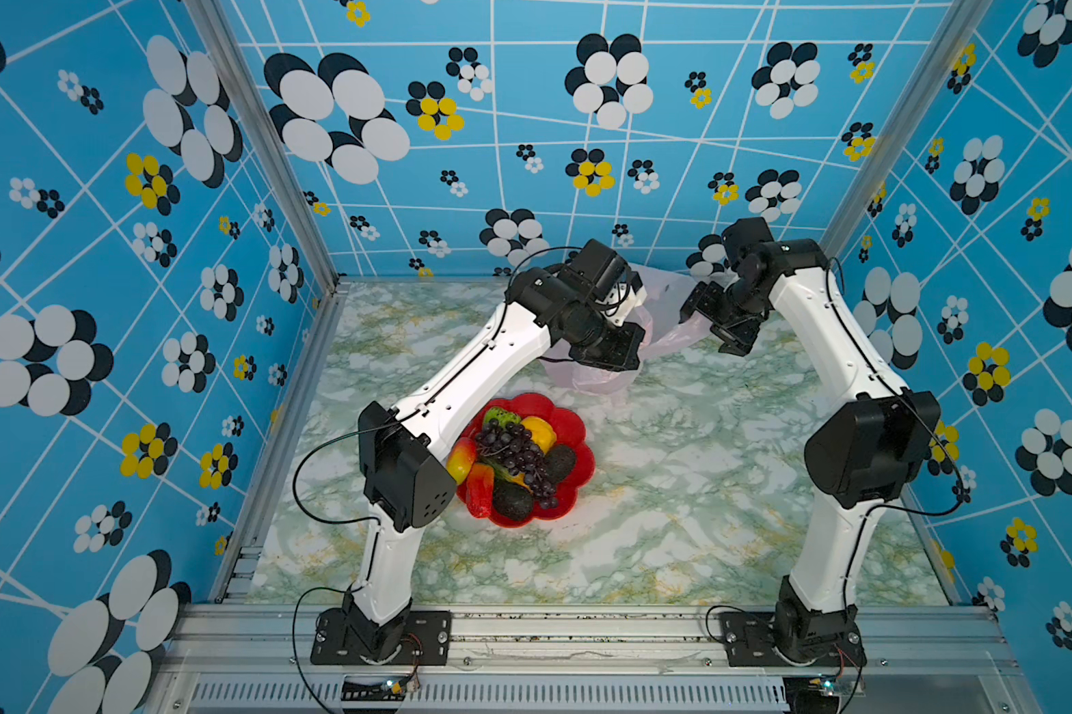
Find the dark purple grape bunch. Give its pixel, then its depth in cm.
(510, 443), 84.8 cm
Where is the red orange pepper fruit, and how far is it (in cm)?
(480, 477), 84.2 cm
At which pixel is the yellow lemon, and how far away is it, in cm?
(543, 434), 89.8 cm
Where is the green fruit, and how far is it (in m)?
(504, 416), 0.915 m
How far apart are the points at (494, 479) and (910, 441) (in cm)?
59.0
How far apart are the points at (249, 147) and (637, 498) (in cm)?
96.4
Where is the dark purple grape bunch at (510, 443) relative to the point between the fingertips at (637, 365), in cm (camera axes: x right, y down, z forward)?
-20.0, 13.8, 7.2
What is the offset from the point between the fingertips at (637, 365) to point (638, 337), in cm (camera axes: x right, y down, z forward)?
-1.6, -4.5, -8.9
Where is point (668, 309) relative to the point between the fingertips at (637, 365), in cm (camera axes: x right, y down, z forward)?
5.7, -8.6, 3.4
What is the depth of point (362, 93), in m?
0.91
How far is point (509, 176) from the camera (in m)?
1.06
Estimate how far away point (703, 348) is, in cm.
110.4
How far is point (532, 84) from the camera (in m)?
0.91
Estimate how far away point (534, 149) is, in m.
1.02
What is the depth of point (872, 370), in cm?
52.5
